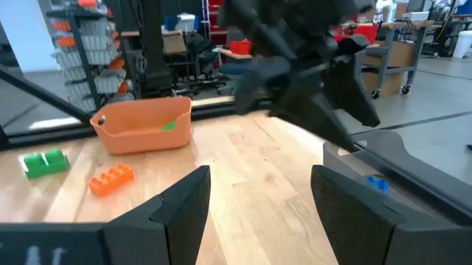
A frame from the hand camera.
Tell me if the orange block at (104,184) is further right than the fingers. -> no
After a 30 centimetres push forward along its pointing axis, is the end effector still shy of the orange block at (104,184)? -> no
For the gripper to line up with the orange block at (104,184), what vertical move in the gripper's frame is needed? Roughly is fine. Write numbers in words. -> down sixteen centimetres
